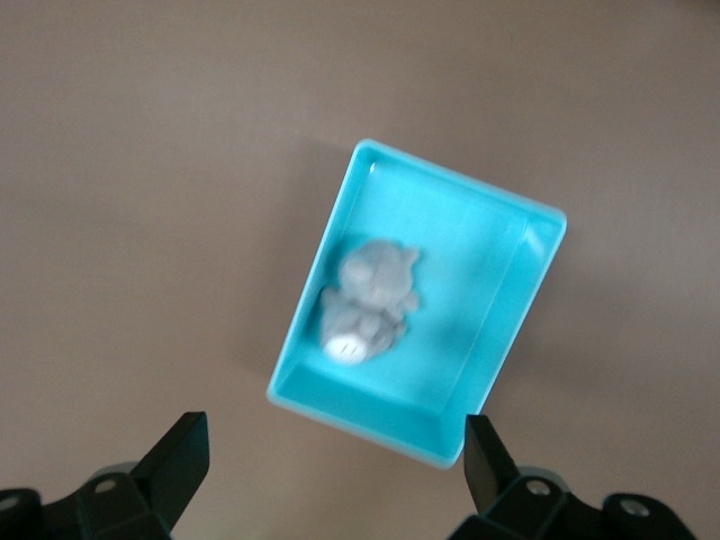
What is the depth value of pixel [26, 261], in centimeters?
62.0 centimeters
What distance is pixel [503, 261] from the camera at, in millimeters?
578 millimeters
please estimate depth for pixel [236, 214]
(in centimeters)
59.0 centimeters
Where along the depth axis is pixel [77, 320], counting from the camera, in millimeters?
632 millimeters
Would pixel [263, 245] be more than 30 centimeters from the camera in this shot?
Yes
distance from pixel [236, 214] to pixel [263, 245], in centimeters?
5.5 centimeters
